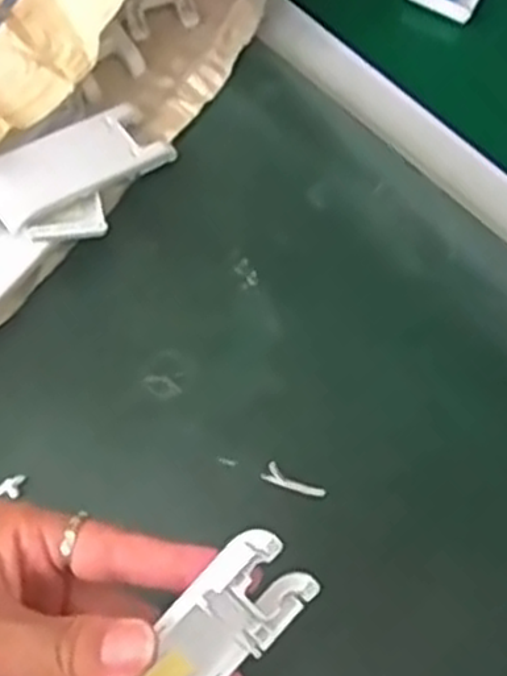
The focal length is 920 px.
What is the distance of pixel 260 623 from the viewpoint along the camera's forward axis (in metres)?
0.31

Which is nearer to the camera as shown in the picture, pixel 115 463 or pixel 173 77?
pixel 115 463

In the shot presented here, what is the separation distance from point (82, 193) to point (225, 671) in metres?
0.26

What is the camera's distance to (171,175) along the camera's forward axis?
1.680 ft

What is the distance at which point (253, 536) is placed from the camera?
0.960 ft

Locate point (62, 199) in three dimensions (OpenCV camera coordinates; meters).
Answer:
(-0.097, -0.070, 0.470)

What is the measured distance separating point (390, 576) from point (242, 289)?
165 millimetres

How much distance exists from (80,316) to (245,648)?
0.23 m

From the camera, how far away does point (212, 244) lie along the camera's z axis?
493 millimetres

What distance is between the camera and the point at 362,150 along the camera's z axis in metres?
0.51

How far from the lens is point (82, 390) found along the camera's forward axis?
461 millimetres

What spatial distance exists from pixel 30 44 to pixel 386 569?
0.32 metres

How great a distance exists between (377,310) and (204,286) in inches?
3.57

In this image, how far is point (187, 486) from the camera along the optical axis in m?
0.45

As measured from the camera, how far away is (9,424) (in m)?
0.45

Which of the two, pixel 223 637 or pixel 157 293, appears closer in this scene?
pixel 223 637

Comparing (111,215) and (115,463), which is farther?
(111,215)

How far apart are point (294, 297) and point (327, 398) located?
5.7 centimetres

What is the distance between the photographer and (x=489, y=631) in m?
0.42

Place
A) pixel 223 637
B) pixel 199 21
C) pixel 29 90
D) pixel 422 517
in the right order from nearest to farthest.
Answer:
1. pixel 223 637
2. pixel 422 517
3. pixel 29 90
4. pixel 199 21

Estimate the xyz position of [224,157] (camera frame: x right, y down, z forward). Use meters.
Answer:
(-0.016, -0.098, 0.511)

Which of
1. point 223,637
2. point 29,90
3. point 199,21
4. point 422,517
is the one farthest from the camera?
point 199,21

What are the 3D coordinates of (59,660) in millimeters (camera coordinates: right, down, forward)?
(-59, 99, 274)
